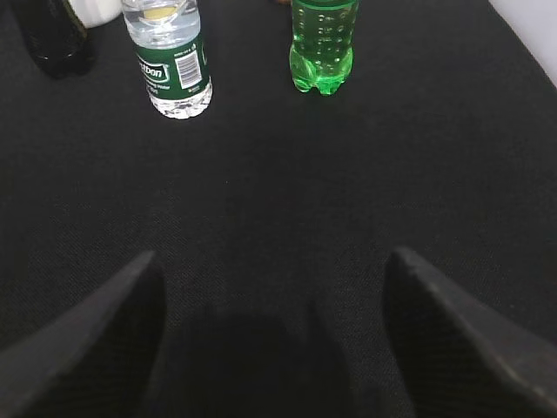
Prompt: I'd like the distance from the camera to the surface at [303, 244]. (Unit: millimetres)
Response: 298 millimetres

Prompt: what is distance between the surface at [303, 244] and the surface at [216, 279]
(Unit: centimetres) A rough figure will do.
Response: 6 centimetres

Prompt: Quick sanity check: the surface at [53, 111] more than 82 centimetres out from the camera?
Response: no

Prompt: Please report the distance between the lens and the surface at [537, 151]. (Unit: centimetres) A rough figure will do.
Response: 35 centimetres

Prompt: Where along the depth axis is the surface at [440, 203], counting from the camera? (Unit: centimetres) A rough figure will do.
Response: 32 centimetres

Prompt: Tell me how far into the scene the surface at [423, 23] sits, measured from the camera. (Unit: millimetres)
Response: 451 millimetres

